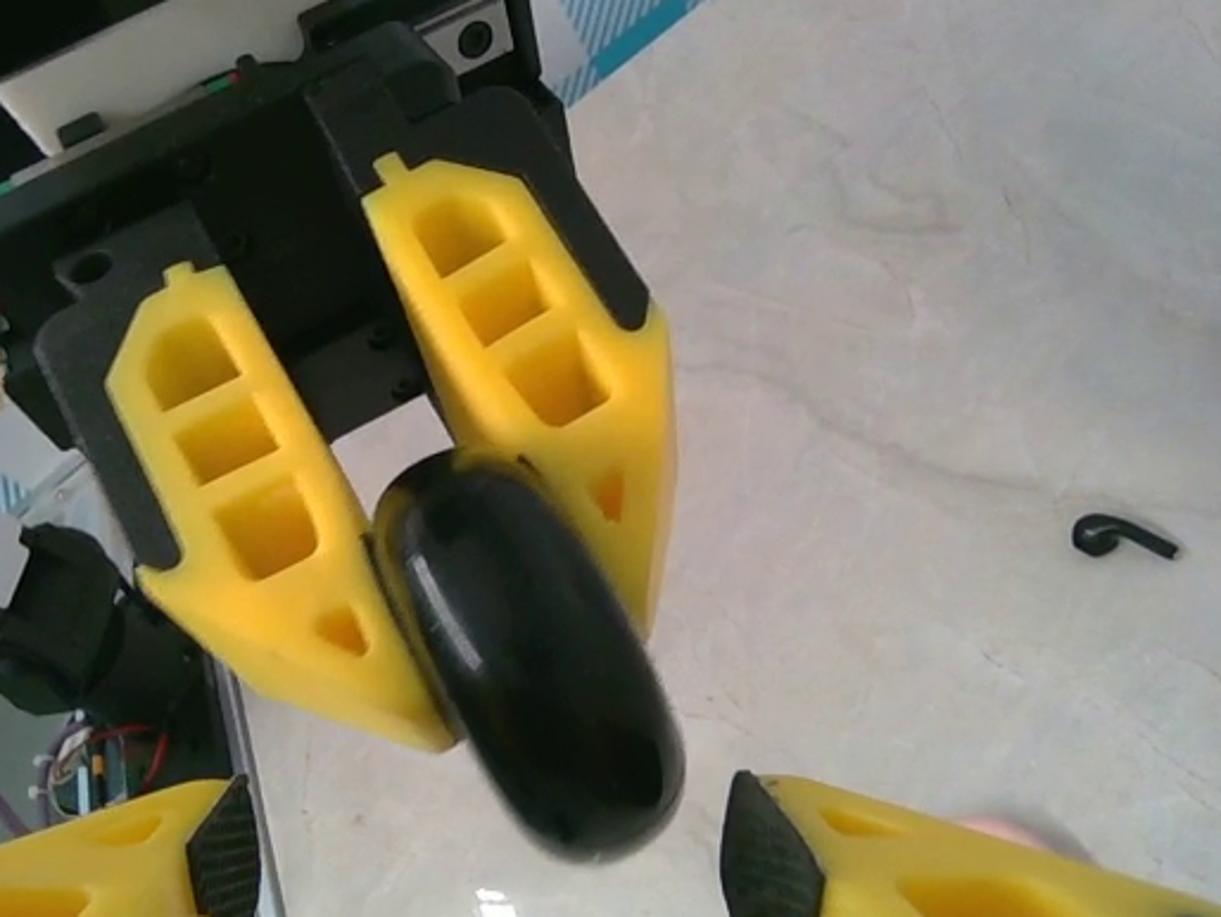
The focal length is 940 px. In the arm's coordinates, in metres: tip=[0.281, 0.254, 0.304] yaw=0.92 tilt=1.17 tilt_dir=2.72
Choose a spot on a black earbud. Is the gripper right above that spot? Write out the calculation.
Black earbud: pixel (1098, 530)
Spot straight below the gripper: (488, 828)
Offset right in the image ≈ 0.113 m
Offset up in the image ≈ 0.168 m
Image right, in the arm's axes = (cos(yaw), sin(yaw)) = (cos(0.92), sin(0.92)) = (0.606, 0.796)
Image up, in the arm's axes = (-sin(yaw), cos(yaw)) = (-0.796, 0.606)
Move = offset right * image right + offset up * image up = 0.113 * (0.606, 0.796) + 0.168 * (-0.796, 0.606) = (-0.065, 0.192) m
Goal = tip + move = (0.281, 0.254) + (-0.065, 0.192) = (0.216, 0.446) m
Distance to move = sqrt((-0.065)^2 + 0.192^2) = 0.203 m
Lined up (within 0.02 m)? 0.203 >= 0.02, so no
